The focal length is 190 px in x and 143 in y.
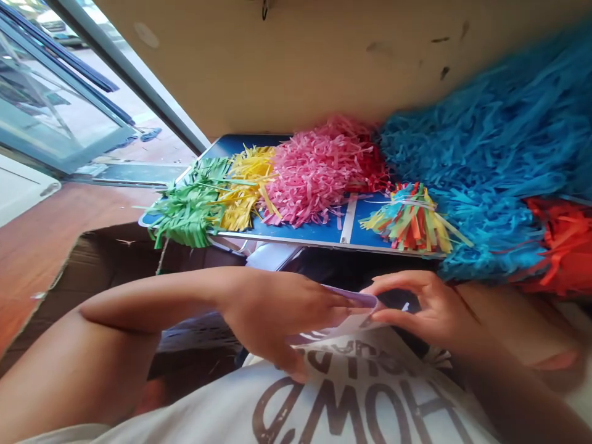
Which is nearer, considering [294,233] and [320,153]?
[294,233]

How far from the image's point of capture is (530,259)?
0.31 metres

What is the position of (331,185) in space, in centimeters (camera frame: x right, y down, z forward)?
(9.7, -12.7, 50.5)

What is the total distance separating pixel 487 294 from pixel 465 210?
36.4 cm

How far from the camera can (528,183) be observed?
1.082 feet

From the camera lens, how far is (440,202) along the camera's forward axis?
16.97 inches

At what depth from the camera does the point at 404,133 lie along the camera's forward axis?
51.5cm

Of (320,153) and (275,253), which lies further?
(275,253)

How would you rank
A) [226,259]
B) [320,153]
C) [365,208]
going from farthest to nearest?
[226,259] → [320,153] → [365,208]

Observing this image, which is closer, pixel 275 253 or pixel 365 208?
pixel 365 208

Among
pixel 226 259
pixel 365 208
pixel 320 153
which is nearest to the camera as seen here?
pixel 365 208

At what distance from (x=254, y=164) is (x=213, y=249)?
498 millimetres

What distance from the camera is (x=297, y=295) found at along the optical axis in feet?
0.58

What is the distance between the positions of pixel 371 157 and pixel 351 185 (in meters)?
0.12

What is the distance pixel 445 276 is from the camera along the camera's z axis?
414mm

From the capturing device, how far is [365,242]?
42.7 centimetres

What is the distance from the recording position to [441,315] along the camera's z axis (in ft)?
0.53

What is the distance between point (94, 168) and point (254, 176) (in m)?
1.84

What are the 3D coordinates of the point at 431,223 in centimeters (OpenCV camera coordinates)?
(28.6, 0.4, 36.8)

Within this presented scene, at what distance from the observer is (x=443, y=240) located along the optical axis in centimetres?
35.8

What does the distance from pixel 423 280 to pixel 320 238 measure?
0.996ft

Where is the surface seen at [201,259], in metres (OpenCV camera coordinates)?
(-0.334, 0.185, 0.780)

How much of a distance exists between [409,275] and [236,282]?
162 millimetres
